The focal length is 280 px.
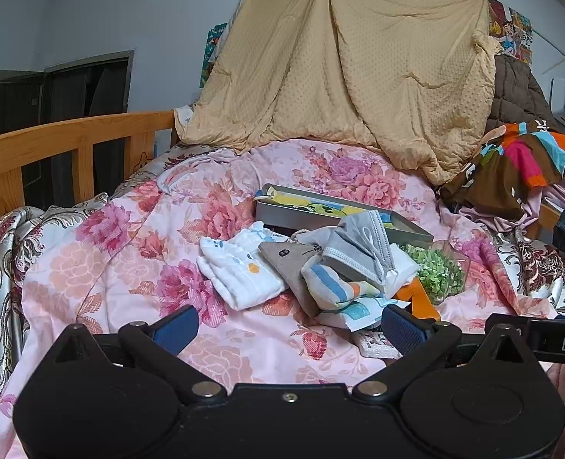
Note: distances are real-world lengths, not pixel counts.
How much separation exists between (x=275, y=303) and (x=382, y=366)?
144mm

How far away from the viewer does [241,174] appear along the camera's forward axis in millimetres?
604

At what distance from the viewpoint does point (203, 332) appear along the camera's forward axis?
0.888 ft

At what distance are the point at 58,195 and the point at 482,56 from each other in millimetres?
2707

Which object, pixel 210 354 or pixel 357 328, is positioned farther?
pixel 357 328

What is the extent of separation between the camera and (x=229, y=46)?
3.559 ft

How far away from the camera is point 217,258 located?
33.2cm

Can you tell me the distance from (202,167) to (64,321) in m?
0.472

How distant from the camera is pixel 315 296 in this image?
0.288 metres

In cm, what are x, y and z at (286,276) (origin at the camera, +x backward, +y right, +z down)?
(-32.6, 0.5, 5.5)

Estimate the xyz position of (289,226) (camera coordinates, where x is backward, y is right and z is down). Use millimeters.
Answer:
(-494, 12, -6)

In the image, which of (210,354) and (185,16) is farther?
(185,16)

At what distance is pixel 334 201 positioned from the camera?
73.0 centimetres

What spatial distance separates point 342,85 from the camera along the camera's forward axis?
1.007 m

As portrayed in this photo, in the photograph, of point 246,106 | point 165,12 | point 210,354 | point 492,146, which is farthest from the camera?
point 165,12

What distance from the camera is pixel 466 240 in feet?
1.900

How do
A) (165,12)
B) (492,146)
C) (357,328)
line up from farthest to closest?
(165,12) → (492,146) → (357,328)

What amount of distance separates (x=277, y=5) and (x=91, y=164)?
1161 mm

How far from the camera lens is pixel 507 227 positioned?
576 mm

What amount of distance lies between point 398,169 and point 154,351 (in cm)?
92.7

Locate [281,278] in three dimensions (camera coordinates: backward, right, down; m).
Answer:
(-0.333, -0.001, 0.057)

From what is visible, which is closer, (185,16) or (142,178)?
(142,178)

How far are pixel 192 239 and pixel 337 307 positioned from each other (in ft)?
0.707
